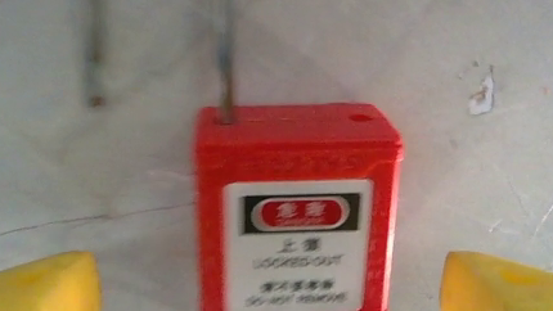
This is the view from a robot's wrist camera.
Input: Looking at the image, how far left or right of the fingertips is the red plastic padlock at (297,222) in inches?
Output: From here, 0.2 in to the right.
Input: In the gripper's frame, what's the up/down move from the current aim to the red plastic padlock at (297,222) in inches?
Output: Looks like 0.3 in up.
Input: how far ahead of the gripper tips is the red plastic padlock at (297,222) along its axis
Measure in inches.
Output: Something like 0.2 in.
